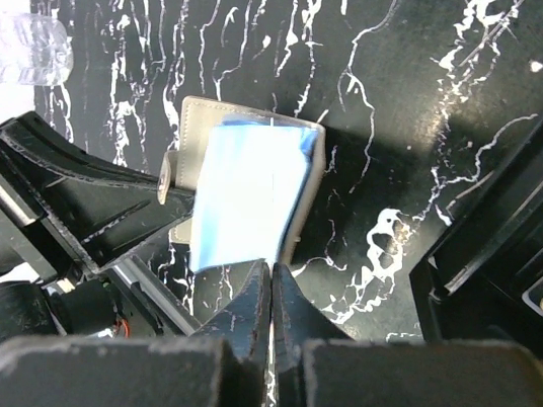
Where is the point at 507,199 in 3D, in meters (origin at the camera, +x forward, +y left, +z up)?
(0.147, -0.089, 0.001)

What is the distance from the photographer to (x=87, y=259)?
24.6 cm

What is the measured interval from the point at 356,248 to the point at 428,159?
69 mm

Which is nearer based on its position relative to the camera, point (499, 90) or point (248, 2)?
point (499, 90)

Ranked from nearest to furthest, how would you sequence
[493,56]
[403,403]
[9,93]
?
[403,403] → [493,56] → [9,93]

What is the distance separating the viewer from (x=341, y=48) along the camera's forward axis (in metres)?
0.224

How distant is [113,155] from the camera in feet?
1.416

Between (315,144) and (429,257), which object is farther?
(315,144)

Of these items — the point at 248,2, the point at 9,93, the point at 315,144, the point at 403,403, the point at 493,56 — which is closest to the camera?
the point at 403,403

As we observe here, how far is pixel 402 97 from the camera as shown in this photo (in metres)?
0.205

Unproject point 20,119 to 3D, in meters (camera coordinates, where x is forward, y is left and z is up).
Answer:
(0.236, 0.147, 0.049)

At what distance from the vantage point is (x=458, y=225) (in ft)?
0.538

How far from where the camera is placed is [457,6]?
0.593 ft

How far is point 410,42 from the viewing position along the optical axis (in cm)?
19.8

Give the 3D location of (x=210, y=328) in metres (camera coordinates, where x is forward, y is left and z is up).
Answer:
(0.085, 0.013, -0.027)

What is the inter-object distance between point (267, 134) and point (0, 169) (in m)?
0.144

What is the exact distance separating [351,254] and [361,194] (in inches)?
1.53

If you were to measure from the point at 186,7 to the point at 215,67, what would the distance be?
0.054 m

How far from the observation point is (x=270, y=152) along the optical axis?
21.8 cm

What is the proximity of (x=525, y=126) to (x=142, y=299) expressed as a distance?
40.7cm

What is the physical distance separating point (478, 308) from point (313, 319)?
0.118 meters

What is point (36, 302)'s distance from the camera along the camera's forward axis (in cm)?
40.5

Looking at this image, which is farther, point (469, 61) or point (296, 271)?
point (296, 271)
